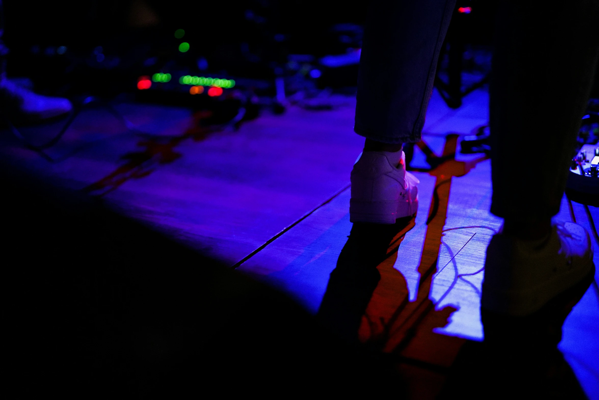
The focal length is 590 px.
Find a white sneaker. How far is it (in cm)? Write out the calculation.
Pixel: (534, 269)
Opposite edges: (483, 294), (589, 241)
Span in the image = √((589 - 483)² + (294 - 241)²) = 119 px
Physical span ≈ 15.0 cm
Depth = focal length × physical span / span in the image = 590 × 15.0 / 119 = 74.4 cm
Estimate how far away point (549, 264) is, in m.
0.749
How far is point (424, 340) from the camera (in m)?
0.712
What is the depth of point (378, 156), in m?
0.932
